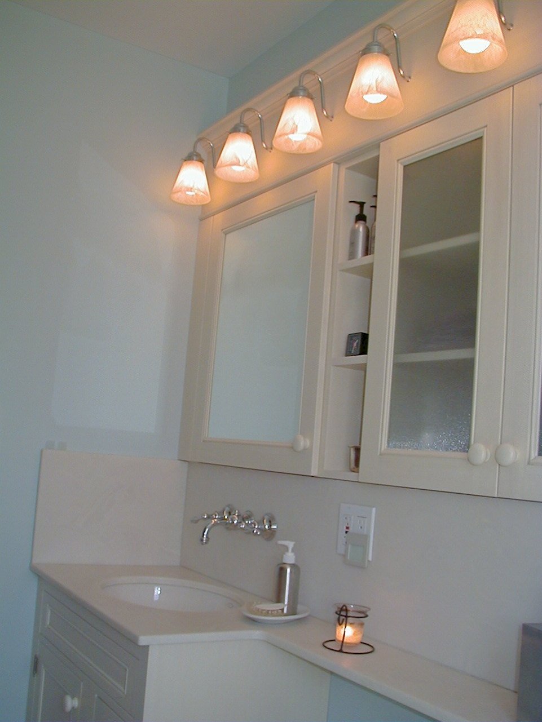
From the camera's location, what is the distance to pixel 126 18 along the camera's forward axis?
8.52 feet

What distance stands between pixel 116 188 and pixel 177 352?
0.64m

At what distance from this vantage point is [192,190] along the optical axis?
100 inches

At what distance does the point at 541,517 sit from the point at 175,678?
2.96ft

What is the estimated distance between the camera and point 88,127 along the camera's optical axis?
2.67 meters

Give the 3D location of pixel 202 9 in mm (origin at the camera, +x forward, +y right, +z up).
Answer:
(2520, -234, 1196)

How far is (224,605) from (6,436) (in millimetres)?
905

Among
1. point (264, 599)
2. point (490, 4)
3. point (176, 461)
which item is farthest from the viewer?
point (176, 461)

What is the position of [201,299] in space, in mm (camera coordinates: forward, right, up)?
(2729, -258, 229)

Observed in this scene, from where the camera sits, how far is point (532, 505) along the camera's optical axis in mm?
1495

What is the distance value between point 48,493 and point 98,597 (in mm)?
557

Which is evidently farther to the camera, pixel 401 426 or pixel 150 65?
pixel 150 65

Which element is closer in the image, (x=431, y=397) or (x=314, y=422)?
(x=431, y=397)

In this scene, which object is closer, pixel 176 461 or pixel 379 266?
pixel 379 266

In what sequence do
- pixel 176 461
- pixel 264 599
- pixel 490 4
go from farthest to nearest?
1. pixel 176 461
2. pixel 264 599
3. pixel 490 4

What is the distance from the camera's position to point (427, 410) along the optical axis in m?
1.64

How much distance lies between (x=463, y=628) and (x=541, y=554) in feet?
0.87

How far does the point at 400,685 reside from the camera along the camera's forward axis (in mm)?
1449

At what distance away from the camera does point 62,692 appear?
6.99ft

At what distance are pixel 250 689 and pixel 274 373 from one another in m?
0.89

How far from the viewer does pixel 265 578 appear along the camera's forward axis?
227 centimetres

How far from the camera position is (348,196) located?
2.08 metres

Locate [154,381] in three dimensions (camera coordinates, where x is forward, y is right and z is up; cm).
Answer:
(273, -43, -8)
